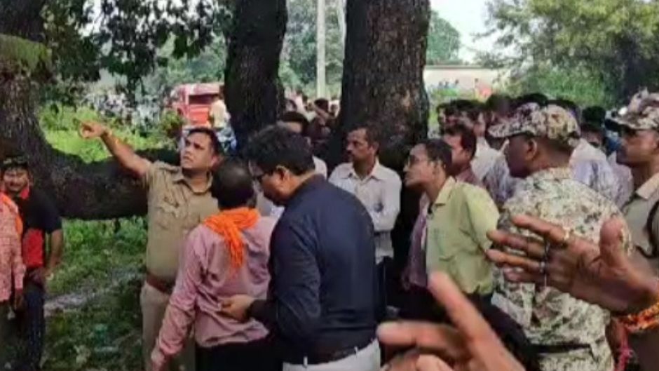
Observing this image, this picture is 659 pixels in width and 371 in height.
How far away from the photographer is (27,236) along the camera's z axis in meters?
5.78

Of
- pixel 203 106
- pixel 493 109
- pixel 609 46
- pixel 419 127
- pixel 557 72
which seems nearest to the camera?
pixel 419 127

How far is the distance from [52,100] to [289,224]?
790 cm

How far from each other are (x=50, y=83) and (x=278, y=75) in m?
2.38

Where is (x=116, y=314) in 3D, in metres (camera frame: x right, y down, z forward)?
(-2.12, 1.29, 8.40)

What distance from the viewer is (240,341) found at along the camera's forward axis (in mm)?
4088

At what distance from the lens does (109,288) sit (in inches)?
379

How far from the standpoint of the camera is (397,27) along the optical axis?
6.52 meters

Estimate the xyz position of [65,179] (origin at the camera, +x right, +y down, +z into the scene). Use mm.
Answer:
(-2371, -48, 7488)

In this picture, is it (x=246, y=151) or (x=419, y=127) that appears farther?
(x=419, y=127)

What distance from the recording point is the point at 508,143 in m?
3.88

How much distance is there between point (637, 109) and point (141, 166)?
2.83m

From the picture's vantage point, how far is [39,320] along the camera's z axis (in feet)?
19.9

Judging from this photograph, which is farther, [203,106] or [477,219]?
[203,106]

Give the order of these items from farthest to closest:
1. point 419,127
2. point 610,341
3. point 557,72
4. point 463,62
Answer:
point 463,62, point 557,72, point 419,127, point 610,341

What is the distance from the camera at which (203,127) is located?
5.06 metres

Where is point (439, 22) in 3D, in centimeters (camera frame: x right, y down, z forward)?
(928, -1405, 7467)

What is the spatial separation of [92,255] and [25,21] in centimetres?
495

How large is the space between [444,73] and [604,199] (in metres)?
47.4

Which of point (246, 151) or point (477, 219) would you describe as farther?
point (477, 219)

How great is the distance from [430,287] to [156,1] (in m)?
8.24

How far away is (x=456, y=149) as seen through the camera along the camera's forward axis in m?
5.73

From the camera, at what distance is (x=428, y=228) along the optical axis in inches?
190
